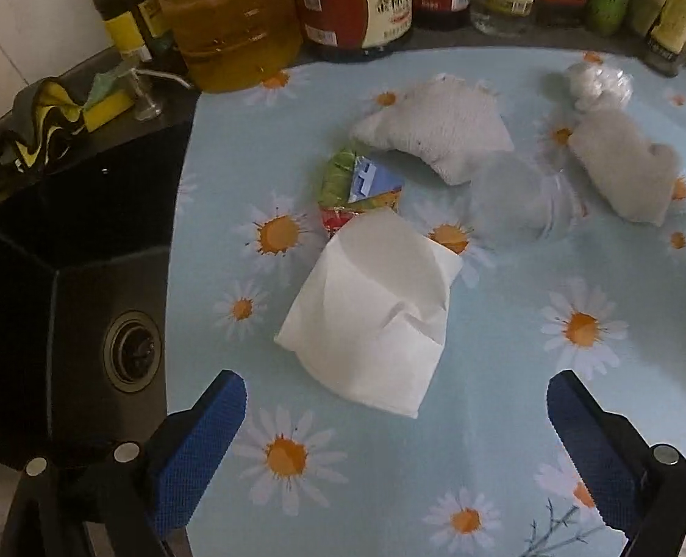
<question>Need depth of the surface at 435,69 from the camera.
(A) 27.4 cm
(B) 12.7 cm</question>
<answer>A</answer>
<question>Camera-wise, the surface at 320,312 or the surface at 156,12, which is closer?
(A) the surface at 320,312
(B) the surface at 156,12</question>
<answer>A</answer>
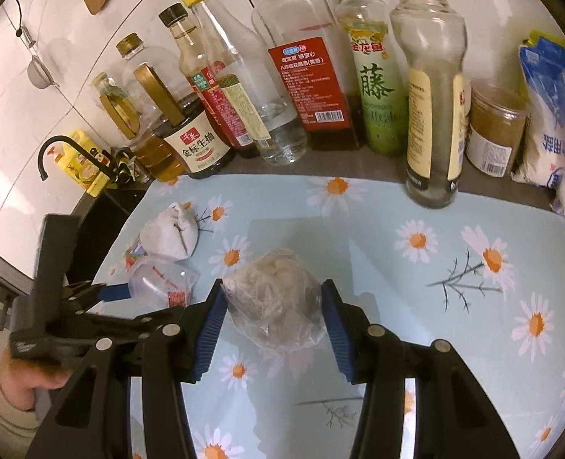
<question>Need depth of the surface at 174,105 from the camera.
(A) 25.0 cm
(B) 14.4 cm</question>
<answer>A</answer>
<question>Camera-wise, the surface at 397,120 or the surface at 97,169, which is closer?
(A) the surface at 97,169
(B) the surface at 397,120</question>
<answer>B</answer>
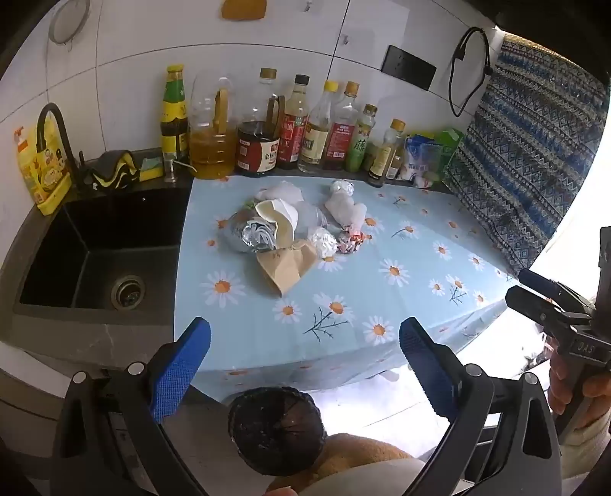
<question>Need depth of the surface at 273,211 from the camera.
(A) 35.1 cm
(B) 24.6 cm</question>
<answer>A</answer>
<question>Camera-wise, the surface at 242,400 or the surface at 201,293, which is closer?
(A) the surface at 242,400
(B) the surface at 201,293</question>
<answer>B</answer>
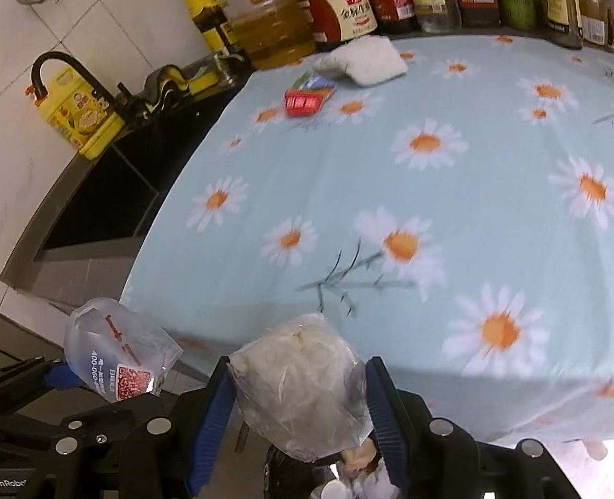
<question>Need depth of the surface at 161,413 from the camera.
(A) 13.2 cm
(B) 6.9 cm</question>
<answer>A</answer>
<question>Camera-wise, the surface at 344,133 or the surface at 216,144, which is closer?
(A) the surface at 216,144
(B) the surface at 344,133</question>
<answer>B</answer>
